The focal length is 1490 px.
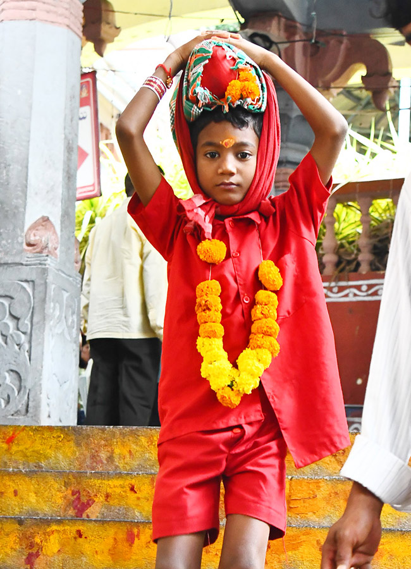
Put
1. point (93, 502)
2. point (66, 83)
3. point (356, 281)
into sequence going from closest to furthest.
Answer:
point (93, 502)
point (66, 83)
point (356, 281)

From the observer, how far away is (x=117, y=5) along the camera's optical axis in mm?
15695

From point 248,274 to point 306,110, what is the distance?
2.20 feet

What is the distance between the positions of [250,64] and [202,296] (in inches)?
39.0

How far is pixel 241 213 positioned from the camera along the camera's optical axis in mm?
5182

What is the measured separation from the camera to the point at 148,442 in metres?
7.15

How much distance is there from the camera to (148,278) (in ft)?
32.7

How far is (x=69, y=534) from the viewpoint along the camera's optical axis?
6.55 meters

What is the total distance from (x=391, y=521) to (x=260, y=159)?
6.32ft

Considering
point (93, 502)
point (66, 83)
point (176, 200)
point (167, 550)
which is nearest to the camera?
point (167, 550)

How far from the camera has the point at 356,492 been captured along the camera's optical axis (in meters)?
2.95

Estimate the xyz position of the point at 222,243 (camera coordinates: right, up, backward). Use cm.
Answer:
(6, 14, -495)

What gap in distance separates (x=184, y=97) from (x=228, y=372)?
1.22 m

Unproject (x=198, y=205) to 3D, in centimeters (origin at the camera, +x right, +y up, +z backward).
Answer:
(-2, 27, -504)

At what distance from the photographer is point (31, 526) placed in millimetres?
6639

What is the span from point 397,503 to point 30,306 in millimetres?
6246

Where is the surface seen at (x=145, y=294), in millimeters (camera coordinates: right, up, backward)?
(-406, -70, -10038)

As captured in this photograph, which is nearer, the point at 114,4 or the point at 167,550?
the point at 167,550

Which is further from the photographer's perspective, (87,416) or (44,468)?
(87,416)

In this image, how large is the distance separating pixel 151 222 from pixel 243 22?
9.55m

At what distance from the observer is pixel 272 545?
6242 millimetres

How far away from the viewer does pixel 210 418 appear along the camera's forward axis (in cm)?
458

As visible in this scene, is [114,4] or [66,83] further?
[114,4]
